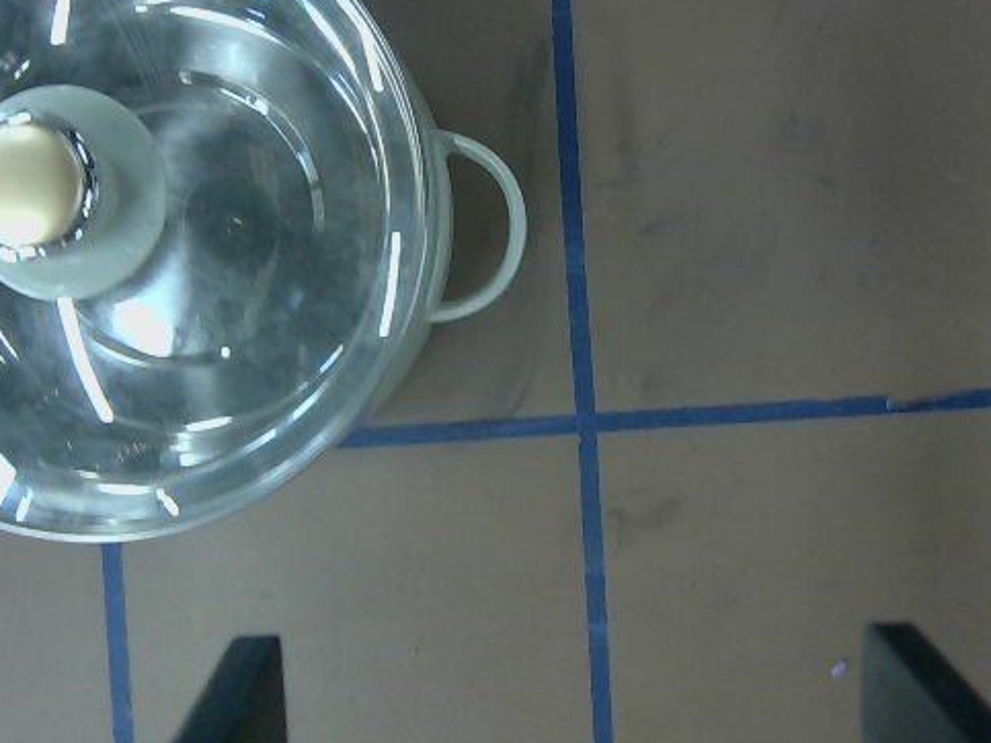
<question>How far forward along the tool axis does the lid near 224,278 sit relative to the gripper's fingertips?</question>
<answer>About 25.4 centimeters, forward only.</answer>
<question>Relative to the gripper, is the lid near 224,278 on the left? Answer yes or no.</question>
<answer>yes</answer>
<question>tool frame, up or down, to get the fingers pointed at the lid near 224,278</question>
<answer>It's up.</answer>
